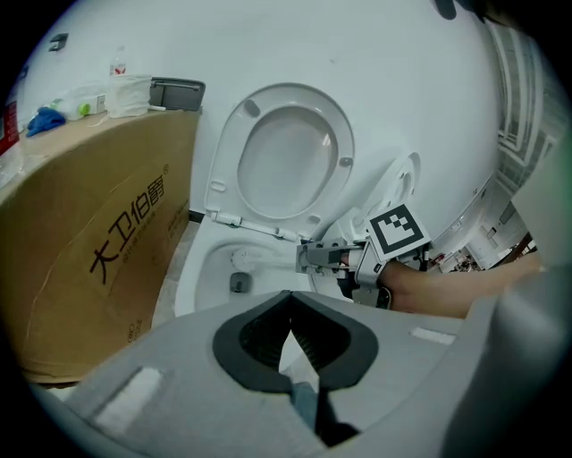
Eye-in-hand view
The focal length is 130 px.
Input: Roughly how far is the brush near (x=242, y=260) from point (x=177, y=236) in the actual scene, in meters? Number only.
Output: 0.439
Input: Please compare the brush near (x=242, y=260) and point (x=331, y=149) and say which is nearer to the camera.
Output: point (x=331, y=149)
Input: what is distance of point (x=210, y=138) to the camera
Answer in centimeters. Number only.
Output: 47.5
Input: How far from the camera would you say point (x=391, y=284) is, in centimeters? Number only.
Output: 13.5
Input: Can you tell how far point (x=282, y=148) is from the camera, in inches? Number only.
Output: 11.7
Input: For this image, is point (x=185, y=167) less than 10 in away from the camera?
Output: No.
